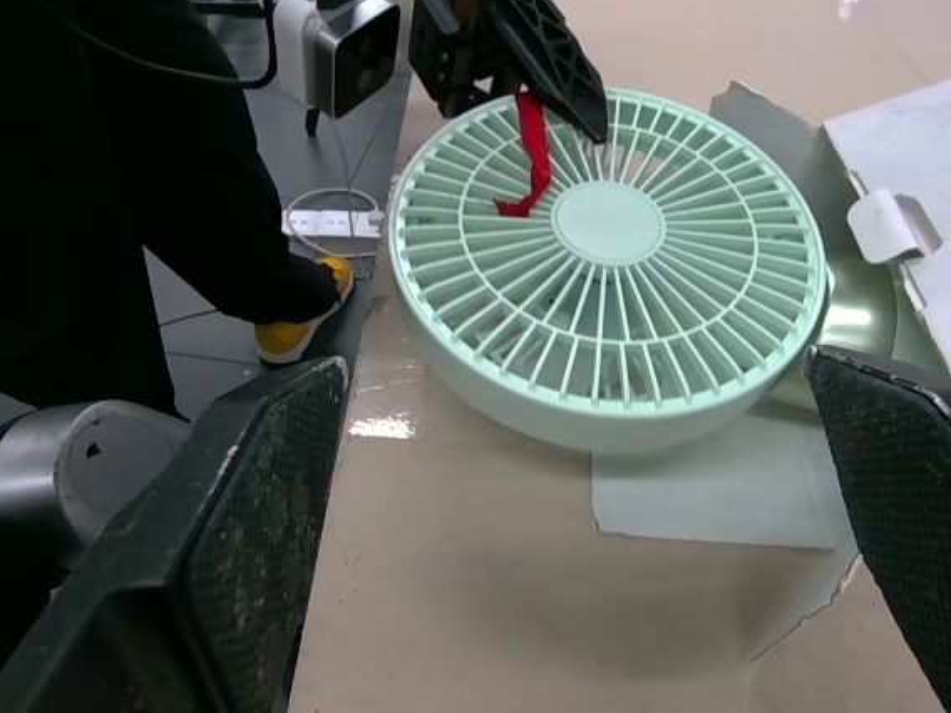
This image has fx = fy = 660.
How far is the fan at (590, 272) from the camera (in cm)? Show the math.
Actual size ≈ 13.8 cm
Endpoints: (400, 285), (823, 258)
Size in the image = √((823 - 400)² + (285 - 258)²) = 424 px
Distance = focal length × actual size / size in the image = 660 × 13.8 / 424 = 21.5 cm
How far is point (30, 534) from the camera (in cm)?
32.4
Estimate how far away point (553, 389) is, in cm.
19.3
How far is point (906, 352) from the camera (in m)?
0.21
